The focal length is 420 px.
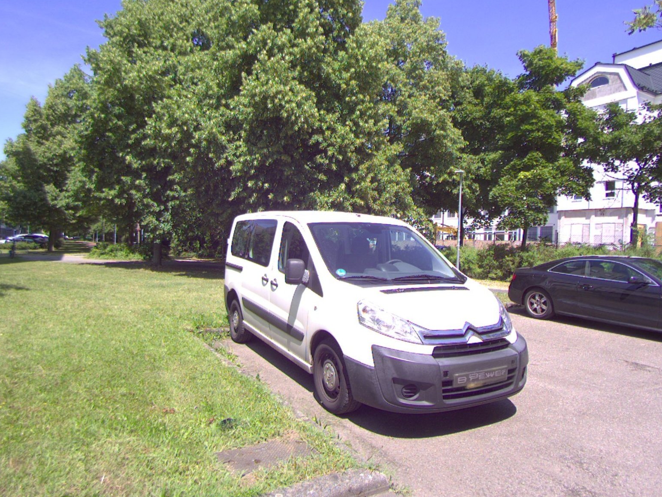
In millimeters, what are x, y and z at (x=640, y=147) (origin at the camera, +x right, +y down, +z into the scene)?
(11553, -3647, 16484)

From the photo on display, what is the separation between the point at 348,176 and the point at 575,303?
7.27m

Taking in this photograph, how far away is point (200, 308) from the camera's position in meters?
7.93

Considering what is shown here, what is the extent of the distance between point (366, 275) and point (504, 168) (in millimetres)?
17073

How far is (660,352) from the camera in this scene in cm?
650

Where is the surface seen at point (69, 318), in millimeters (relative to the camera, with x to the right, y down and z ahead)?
(-3633, 935, 5672)

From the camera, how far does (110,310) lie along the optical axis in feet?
22.4

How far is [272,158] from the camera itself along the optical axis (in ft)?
42.2

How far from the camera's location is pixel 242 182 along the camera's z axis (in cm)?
1327

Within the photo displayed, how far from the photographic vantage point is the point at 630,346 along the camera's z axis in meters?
6.72

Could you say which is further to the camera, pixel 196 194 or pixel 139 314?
pixel 196 194

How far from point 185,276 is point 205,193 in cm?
297

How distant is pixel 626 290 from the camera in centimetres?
775

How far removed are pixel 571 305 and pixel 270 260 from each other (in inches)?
260

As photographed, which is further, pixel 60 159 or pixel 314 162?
pixel 60 159

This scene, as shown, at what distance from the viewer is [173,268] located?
18062 millimetres

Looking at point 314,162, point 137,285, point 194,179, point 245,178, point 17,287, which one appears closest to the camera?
point 17,287

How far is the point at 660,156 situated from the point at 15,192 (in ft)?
126

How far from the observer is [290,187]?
42.9 ft

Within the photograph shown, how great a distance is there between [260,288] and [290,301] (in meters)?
0.92

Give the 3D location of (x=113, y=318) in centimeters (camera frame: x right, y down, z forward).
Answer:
(-326, 101, 614)

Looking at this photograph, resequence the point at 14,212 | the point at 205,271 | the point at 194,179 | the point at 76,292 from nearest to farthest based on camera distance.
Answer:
the point at 76,292 → the point at 194,179 → the point at 205,271 → the point at 14,212

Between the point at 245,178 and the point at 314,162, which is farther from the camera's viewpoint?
the point at 314,162
